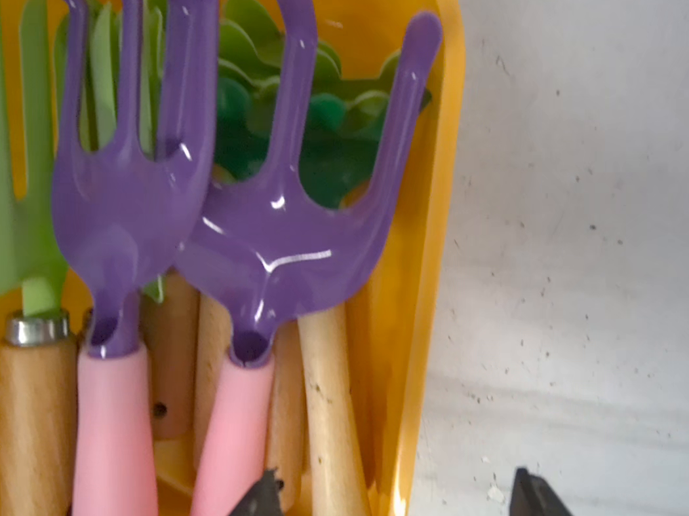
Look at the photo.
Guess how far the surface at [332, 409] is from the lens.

The distance between the lens and the surface at [332, 409] is 15.6 centimeters.

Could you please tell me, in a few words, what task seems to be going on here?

Picking or sorting hand tools

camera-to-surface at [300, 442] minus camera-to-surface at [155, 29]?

From the camera, the surface at [300, 442] is more distant than the surface at [155, 29] by 4.2 centimeters.

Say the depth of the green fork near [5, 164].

Seen from the camera, the green fork near [5, 164] lies at a depth of 14.6 centimeters.

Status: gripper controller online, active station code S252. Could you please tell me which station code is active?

The active station code is S252.

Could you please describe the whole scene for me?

A yellow-orange tray holds a pile of small hand tools, including two purple forks with pink handles on top. Green tools and wooden handles lie around and beneath them. The tray rests on a pale surface scattered with dark specks, and two dark gripper tips show at the bottom edge.

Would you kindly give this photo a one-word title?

Tools

